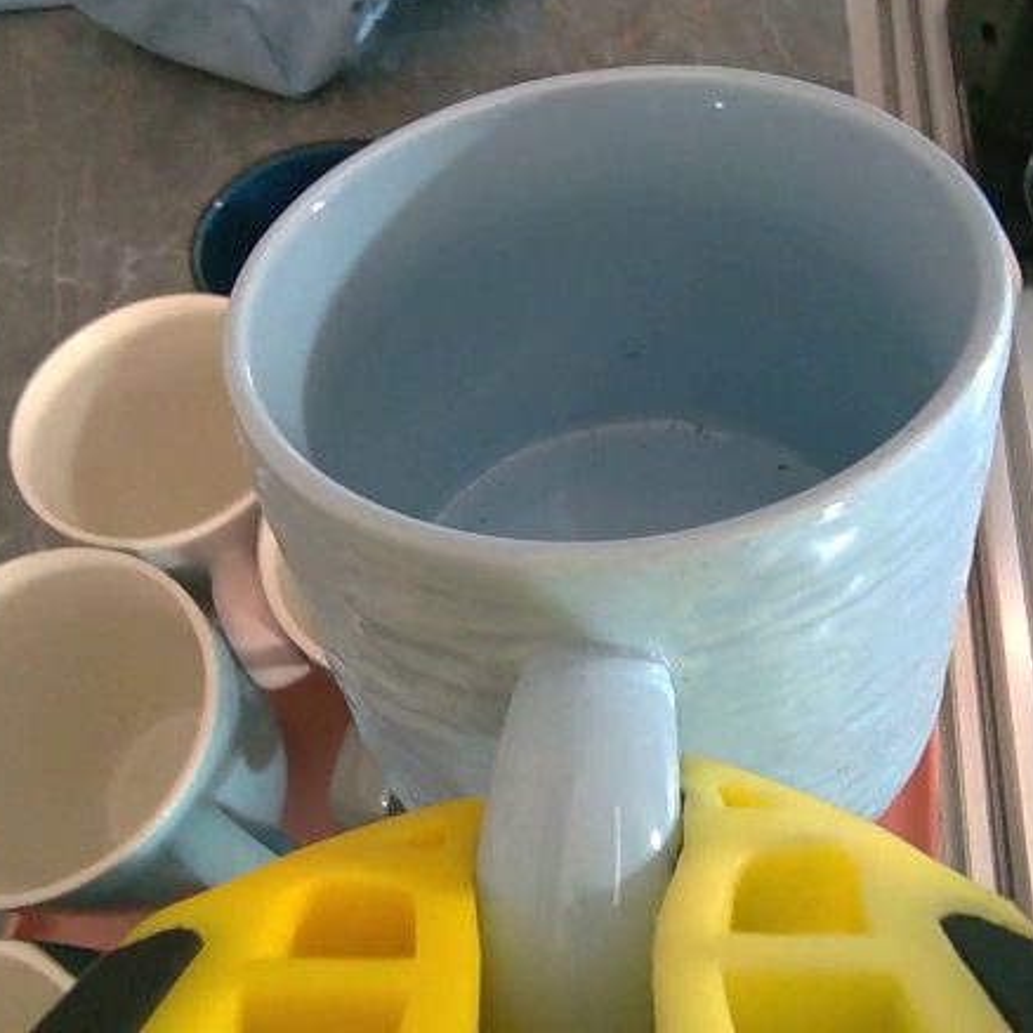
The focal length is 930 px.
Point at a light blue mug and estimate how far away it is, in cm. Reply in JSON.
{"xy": [621, 359], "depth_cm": 16.4}
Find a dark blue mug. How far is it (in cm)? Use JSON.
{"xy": [248, 206], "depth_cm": 32.2}
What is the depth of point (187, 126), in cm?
46.6
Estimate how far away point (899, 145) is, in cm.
11.7
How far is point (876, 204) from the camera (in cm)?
12.4
